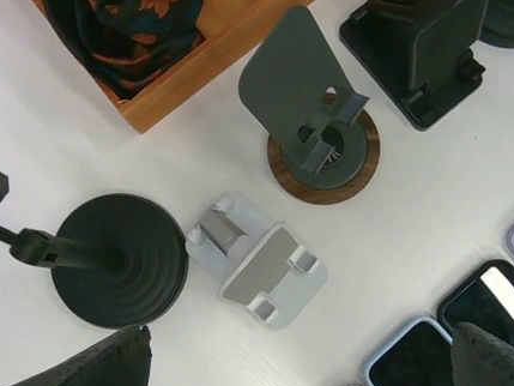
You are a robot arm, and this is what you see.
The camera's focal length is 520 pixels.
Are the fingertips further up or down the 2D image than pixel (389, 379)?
Up.
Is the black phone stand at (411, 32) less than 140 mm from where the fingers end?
No.
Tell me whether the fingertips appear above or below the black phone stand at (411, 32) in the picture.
Below.
